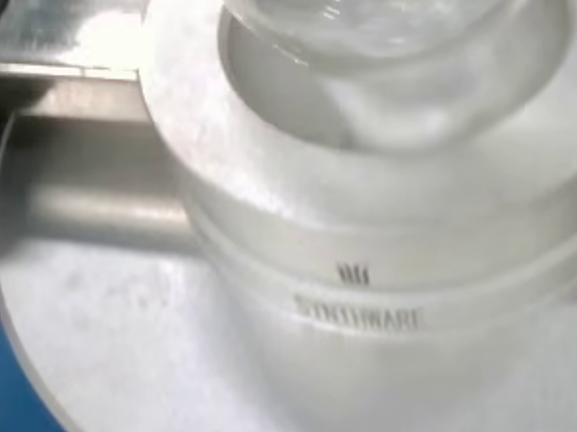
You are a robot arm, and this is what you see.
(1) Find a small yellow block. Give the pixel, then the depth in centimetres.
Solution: Not in this picture.
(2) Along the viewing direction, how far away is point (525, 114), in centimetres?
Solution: About 16.4cm.
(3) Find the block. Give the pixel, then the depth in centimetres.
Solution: (433, 249), 16.5cm
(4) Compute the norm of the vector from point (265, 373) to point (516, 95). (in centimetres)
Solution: About 5.6cm.
